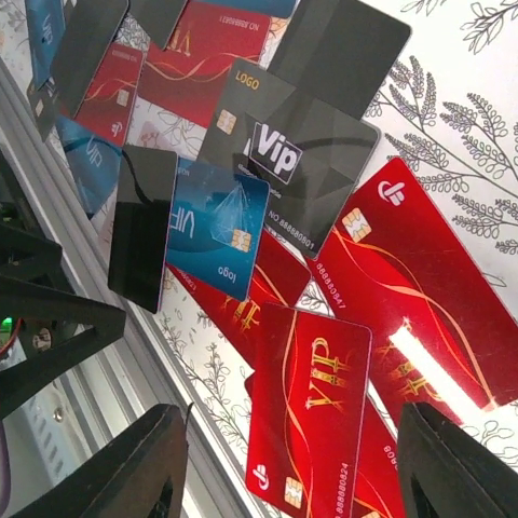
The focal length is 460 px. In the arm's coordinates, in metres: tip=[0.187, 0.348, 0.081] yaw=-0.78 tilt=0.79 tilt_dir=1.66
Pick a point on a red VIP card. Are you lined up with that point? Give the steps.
Red VIP card: at (309, 400)
Spot straight below the gripper: (436, 371)
Error right in the picture: about -0.052 m
Error up in the picture: about -0.017 m
Picture right, in the arm's axes = (cos(yaw), sin(yaw)) = (cos(-0.78), sin(-0.78)) = (0.711, -0.703)
Picture up, in the arm's axes = (-sin(yaw), cos(yaw)) = (0.703, 0.711)
Move = error right * picture right + error up * picture up = -0.052 * (0.711, -0.703) + (-0.017) * (0.703, 0.711) = (-0.049, 0.024) m
New position = tip + move = (0.187, 0.348) + (-0.049, 0.024) = (0.138, 0.372) m
Distance to move = sqrt((-0.049)^2 + 0.024^2) = 0.055 m
Lined up (within 0.02 m)? 0.055 >= 0.02, so no
